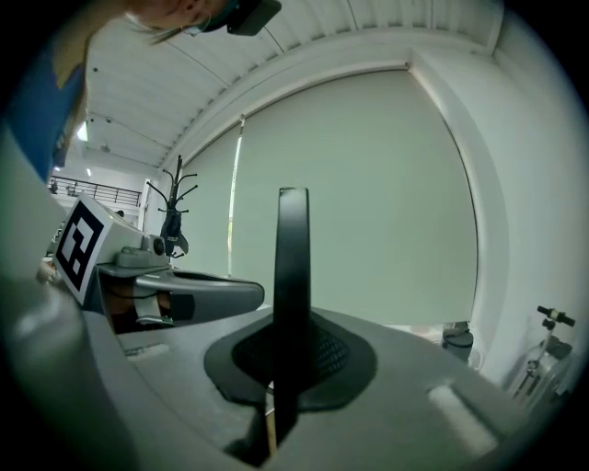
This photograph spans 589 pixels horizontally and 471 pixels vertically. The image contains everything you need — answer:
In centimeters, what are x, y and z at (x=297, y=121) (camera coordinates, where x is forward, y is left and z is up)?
(101.3, -0.3, 99.0)

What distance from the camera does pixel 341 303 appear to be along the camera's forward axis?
0.775 meters

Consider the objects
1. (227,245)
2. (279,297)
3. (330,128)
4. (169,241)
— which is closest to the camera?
(279,297)

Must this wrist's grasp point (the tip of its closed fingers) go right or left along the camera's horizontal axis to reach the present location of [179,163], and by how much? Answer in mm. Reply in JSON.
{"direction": "left", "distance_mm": 880}

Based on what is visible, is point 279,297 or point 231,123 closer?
point 279,297

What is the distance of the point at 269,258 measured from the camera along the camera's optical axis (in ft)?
3.363

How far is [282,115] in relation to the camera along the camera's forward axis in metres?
1.092

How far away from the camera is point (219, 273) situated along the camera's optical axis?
1284 mm

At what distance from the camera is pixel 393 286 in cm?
66.2

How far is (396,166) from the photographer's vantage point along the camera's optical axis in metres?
0.691

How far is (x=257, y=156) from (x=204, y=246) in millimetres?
1141

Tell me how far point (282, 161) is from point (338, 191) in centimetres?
53.3

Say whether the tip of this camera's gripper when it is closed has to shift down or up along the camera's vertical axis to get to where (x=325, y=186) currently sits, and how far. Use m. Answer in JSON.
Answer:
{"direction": "up", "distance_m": 0.377}

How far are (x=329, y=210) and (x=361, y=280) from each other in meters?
0.464

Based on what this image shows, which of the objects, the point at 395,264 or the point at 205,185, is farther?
the point at 205,185

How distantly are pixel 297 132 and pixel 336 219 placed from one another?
819 millimetres

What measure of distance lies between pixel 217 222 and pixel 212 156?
3.317 ft

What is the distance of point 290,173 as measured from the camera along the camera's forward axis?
1001 millimetres

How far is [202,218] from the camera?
59.12 inches

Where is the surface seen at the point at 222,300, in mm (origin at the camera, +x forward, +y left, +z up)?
(97, 60, -52)

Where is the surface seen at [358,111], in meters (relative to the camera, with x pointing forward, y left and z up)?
(0.793, -0.462, 0.936)

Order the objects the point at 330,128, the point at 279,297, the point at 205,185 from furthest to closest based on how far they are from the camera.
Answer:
the point at 205,185, the point at 330,128, the point at 279,297

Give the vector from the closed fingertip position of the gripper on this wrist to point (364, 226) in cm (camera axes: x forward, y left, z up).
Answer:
(65.4, -40.0, 10.3)

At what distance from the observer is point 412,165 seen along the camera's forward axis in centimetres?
64.4

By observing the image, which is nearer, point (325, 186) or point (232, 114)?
point (325, 186)

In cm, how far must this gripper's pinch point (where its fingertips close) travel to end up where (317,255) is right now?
77.9

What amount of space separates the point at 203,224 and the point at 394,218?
1846 millimetres
